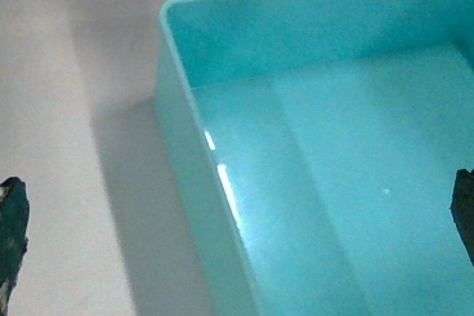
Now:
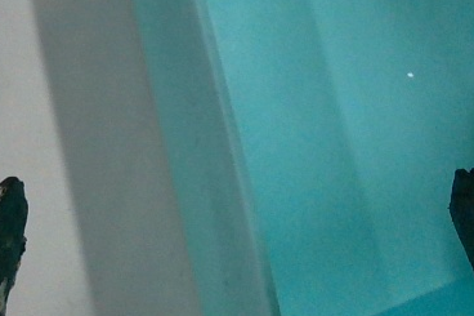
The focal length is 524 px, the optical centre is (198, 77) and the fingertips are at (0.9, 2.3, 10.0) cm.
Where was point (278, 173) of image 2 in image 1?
[288, 276]
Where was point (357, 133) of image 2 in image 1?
[349, 241]
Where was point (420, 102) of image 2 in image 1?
[398, 213]
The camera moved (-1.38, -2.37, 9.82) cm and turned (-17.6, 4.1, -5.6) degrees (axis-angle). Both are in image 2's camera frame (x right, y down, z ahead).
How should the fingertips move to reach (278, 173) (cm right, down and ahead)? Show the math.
In image 1: (288, 276)
Lens distortion: small
With the camera's turn undone = (288, 276) rotated by (17.6, -4.1, 5.6) degrees = (234, 111)
Shift in y = 111 - 173 = -62 px
Pixels from centre = 111 - 77 = 34 px
Depth = (focal length · move down - pixels from centre · move ahead) / shift = (524 · (-2.37) - 34 · 9.82) / (-62) = (-1241.88 - 333.88) / (-62) = -1575.76 / (-62) = 25.4 cm
Right of the camera = (x - centre x) · depth / focal length = (278 - 198) · 25.4 / 524 = 3.9 cm
Down from the camera = (y - centre y) · depth / focal length = (173 - 77) · 25.4 / 524 = 4.7 cm
Offset = (right, down, depth) - fingertips = (3.9, 4.7, 25.4) - (0.9, 2.3, 10.0) = (3.0, 2.4, 15.4) cm
Is that point where the fingertips would close? no
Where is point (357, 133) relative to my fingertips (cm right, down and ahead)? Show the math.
In image 1: (349, 241)
Lens distortion: small
With the camera's turn undone = (349, 241) rotated by (17.6, -4.1, 5.6) degrees = (295, 85)
Shift in x = 295 - 357 = -62 px
Pixels from centre = 295 - 198 = 97 px
Depth = (focal length · move right - pixels from centre · move ahead) / shift = (524 · (-1.38) - 97 · 9.82) / (-62) = (-723.12 - 952.54) / (-62) = -1675.66 / (-62) = 27.0 cm
Right of the camera = (x - centre x) · depth / focal length = (357 - 198) · 27.0 / 524 = 8.2 cm
Down from the camera = (y - centre y) · depth / focal length = (133 - 77) · 27.0 / 524 = 2.9 cm
Offset = (right, down, depth) - fingertips = (8.2, 2.9, 27.0) - (0.9, 2.3, 10.0) = (7.3, 0.6, 17.0) cm
Is that point where the fingertips would close? no
